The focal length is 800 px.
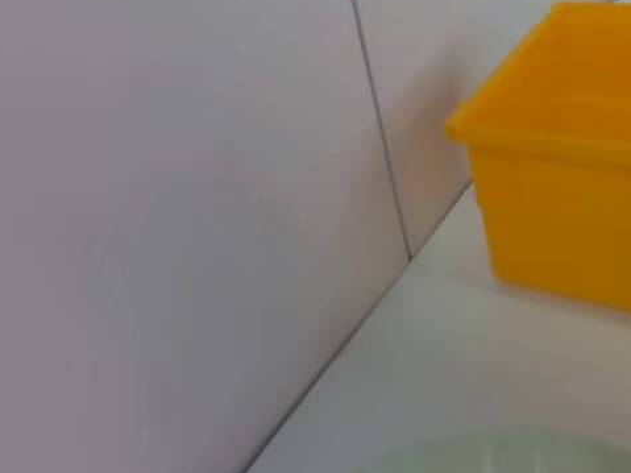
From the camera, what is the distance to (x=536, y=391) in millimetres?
432

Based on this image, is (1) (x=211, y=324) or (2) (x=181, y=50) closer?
(2) (x=181, y=50)

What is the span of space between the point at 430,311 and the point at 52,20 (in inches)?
11.64

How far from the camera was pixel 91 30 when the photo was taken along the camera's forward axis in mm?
301

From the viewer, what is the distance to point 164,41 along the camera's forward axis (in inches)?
13.05

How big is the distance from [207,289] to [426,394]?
14.5 centimetres

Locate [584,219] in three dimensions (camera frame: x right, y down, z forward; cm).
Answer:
(13.6, -0.9, 41.5)

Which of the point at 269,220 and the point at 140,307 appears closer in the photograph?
the point at 140,307

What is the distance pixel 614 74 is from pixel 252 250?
9.69 inches

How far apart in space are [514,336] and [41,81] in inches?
11.77

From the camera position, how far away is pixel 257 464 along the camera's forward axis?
43.6 centimetres

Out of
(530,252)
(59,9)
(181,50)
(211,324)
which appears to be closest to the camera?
(59,9)

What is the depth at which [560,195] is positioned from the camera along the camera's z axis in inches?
16.20

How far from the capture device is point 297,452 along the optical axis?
0.44 metres

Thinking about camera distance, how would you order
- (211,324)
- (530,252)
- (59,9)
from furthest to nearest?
(530,252) → (211,324) → (59,9)

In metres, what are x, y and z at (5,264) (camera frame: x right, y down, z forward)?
(-0.113, 0.010, 0.290)

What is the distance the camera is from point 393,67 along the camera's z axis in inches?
18.50

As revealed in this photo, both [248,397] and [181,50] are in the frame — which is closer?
[181,50]

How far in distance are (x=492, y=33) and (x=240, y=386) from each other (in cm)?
31.1

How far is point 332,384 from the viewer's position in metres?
0.47

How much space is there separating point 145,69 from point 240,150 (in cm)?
7.0

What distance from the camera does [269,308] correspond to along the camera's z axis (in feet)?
1.40

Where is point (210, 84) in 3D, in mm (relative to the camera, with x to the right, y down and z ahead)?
(-47, -67, 358)
